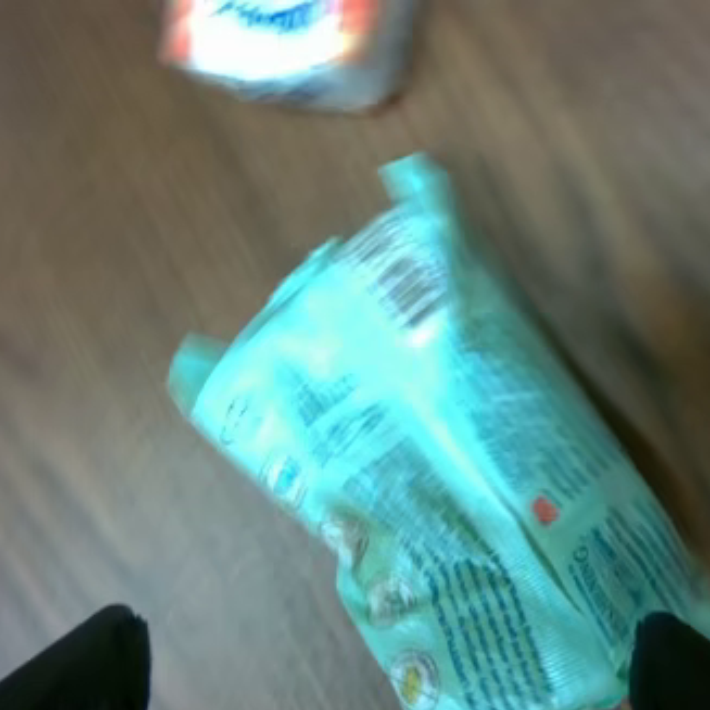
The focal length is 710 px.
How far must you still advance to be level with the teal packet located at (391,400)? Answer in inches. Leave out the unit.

2.6

